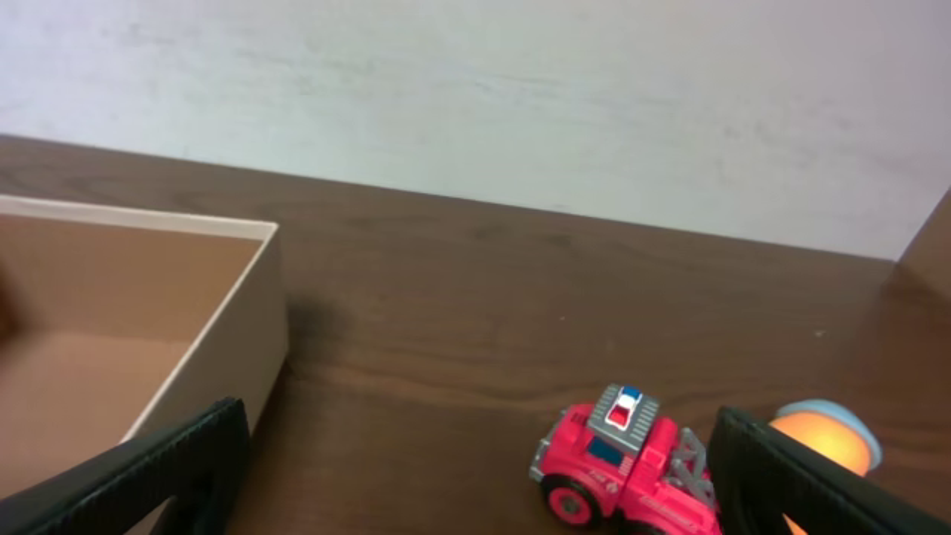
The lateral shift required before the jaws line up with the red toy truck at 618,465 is 0.072 meters right.
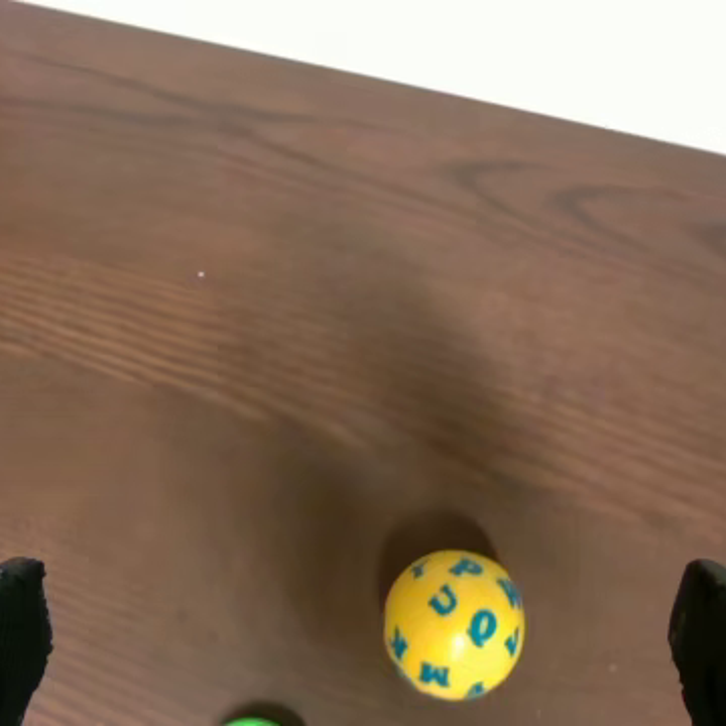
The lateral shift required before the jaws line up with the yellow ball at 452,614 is 0.044 meters right.
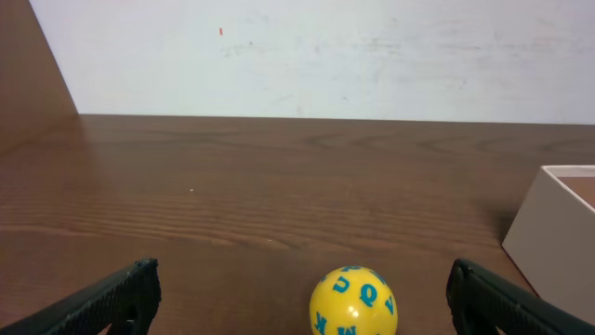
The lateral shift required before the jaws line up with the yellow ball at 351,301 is 0.036 meters right.
